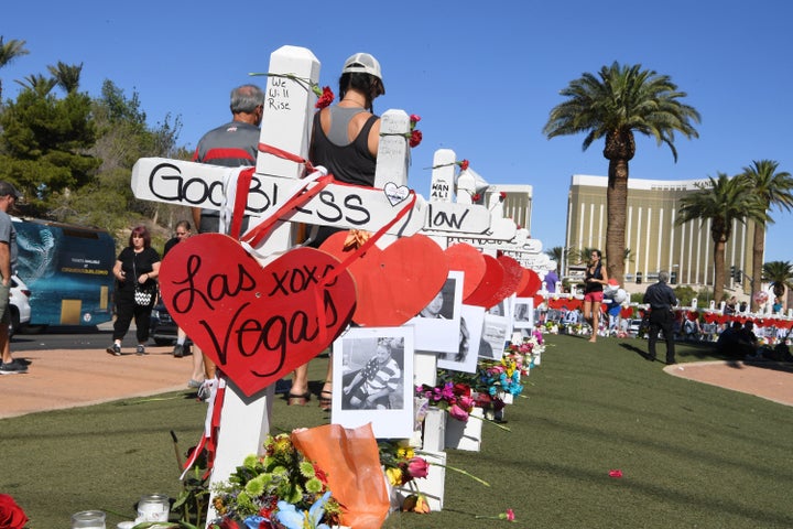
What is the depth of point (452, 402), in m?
4.53
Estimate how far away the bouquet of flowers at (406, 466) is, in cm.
316.4
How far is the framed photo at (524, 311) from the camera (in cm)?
978.1
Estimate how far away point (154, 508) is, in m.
2.60
